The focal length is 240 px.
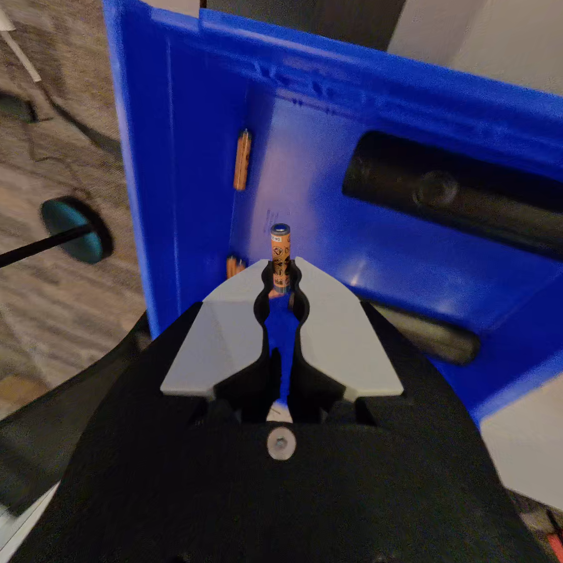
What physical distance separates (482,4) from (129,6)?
170mm

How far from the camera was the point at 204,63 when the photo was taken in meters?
0.122

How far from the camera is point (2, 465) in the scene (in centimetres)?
62.2

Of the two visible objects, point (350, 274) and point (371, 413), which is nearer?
point (371, 413)

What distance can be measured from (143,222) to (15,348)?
3829mm

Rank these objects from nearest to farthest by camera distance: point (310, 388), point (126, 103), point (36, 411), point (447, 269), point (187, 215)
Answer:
point (310, 388)
point (126, 103)
point (187, 215)
point (447, 269)
point (36, 411)

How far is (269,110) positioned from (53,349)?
10.550 feet

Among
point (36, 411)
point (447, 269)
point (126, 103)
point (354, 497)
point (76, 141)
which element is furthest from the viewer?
point (76, 141)

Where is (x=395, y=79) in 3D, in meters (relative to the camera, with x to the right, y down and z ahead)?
(0.035, -0.062, 0.073)

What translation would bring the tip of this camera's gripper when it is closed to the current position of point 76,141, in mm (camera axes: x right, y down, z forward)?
(-927, -624, 924)

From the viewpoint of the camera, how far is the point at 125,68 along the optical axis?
0.091 meters

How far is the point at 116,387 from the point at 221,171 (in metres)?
0.160

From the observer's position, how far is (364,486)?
4.3cm

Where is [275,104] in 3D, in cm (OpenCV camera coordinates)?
(-0.4, -12.6, 16.8)

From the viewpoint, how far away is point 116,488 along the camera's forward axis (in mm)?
43

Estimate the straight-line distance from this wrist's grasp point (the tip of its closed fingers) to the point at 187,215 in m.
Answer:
0.076

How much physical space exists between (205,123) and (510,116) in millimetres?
143

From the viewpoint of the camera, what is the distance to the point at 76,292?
1.697m

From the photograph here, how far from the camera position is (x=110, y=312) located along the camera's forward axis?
1729mm

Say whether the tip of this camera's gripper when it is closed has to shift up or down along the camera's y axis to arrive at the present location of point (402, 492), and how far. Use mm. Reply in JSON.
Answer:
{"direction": "down", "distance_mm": 48}

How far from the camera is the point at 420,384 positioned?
0.211 feet

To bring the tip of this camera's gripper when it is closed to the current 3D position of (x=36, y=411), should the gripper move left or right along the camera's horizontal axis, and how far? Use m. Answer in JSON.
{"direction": "left", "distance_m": 0.644}

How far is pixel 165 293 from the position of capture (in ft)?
0.574

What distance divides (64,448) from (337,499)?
1122mm

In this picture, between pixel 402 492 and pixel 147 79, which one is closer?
pixel 402 492

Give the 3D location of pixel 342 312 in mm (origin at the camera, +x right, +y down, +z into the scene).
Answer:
(23, 12, 89)
